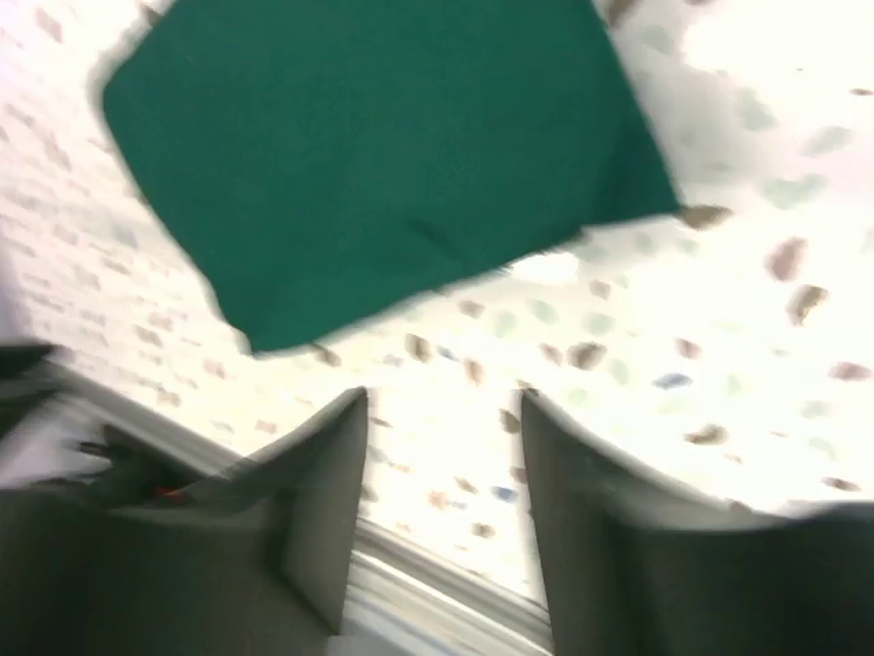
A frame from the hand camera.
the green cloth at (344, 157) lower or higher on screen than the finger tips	higher
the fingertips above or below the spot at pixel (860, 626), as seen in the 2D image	above
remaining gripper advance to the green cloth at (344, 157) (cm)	15.3
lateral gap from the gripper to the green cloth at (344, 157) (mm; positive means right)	-49
